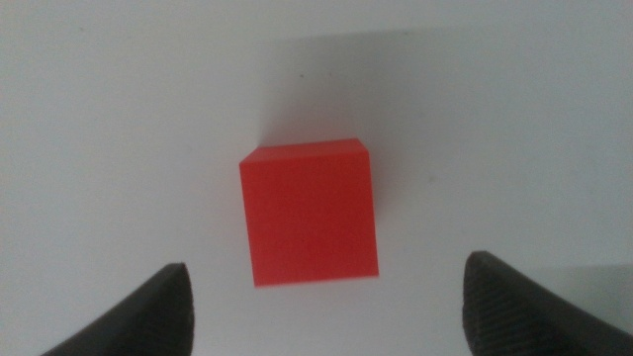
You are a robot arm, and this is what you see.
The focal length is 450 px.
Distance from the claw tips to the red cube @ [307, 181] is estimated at 5.3 cm.
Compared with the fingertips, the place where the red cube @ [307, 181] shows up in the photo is higher.
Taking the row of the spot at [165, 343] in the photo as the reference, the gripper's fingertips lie above it.
